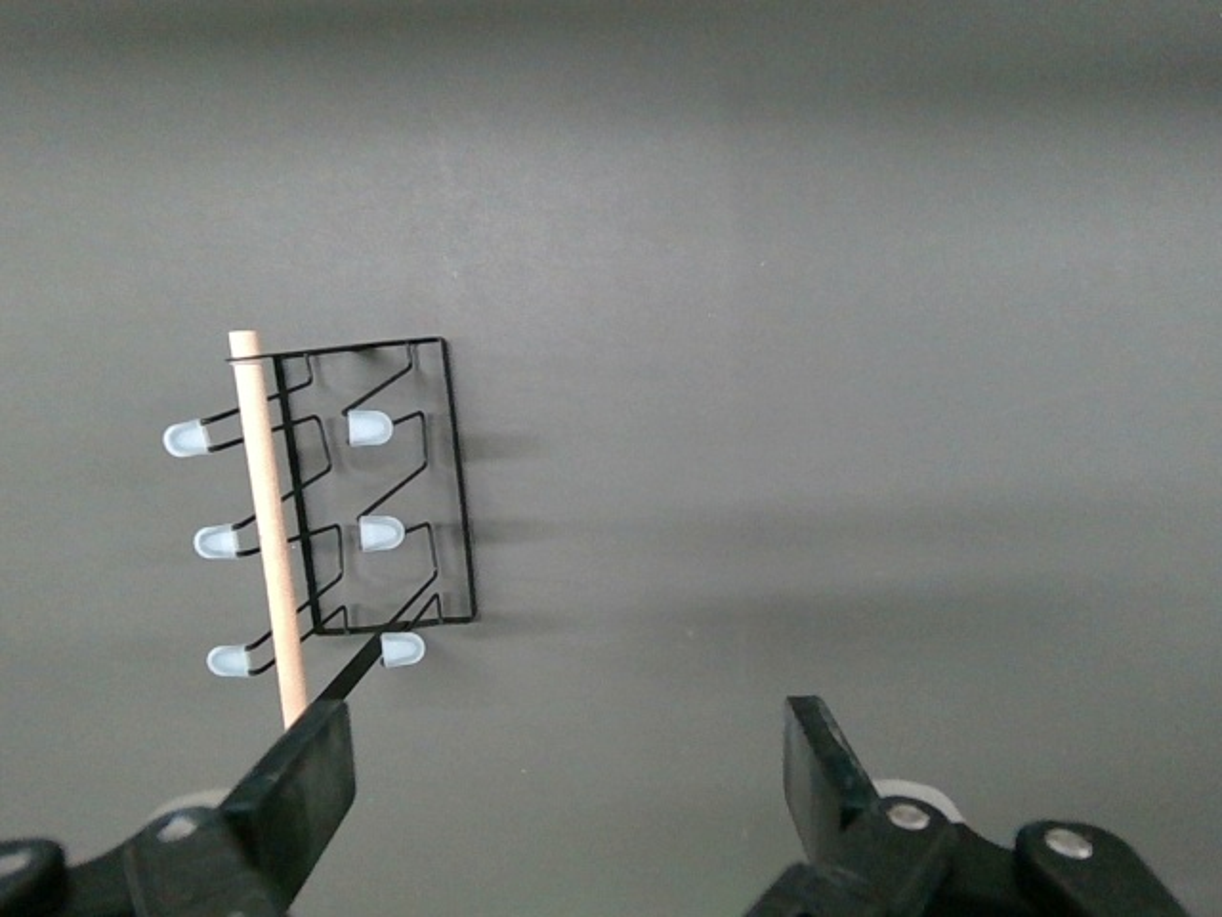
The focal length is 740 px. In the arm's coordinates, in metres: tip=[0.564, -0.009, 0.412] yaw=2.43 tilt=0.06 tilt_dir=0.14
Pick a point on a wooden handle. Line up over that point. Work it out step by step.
Wooden handle: at (243, 342)
Spot straight below the gripper: (625, 476)
Gap right in the image ≈ -0.197 m
Gap up in the image ≈ 0.100 m
Image right, in the arm's axes = (cos(yaw), sin(yaw)) = (cos(2.43), sin(2.43)) = (-0.757, 0.653)
Image up, in the arm's axes = (-sin(yaw), cos(yaw)) = (-0.653, -0.757)
Move = gap right × image right + gap up × image up = -0.197 × (-0.757, 0.653) + 0.100 × (-0.653, -0.757) = (0.084, -0.204) m
Target = tip + move = (0.564, -0.009) + (0.084, -0.204) = (0.648, -0.213) m
Distance to move = √(0.084² + (-0.204)²) = 0.221 m
Lined up before the move (within 0.02 m)? 0.221 ≥ 0.02, so no
